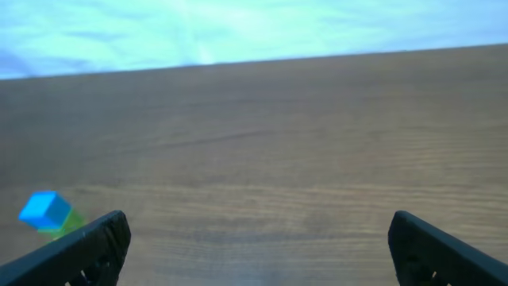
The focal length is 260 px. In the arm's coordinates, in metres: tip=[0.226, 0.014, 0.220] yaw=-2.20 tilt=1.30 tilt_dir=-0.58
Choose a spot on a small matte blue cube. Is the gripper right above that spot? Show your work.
Small matte blue cube: at (46, 210)
Going straight down, the gripper lands: below the picture
Offset right in the picture ≈ -0.222 m
Offset up in the picture ≈ 0.082 m
Picture right, in the arm's axes = (cos(yaw), sin(yaw)) = (cos(-2.20), sin(-2.20)) = (-0.589, -0.808)
Picture up, in the arm's axes = (-sin(yaw), cos(yaw)) = (0.808, -0.589)
Move = offset right * picture right + offset up * picture up = -0.222 * (-0.589, -0.808) + 0.082 * (0.808, -0.589) = (0.197, 0.131) m
New position = tip + move = (0.226, 0.014) + (0.197, 0.131) = (0.423, 0.145) m
Distance to move = sqrt(0.197^2 + 0.131^2) = 0.237 m
Lined up (within 0.02 m)? 0.237 >= 0.02, so no
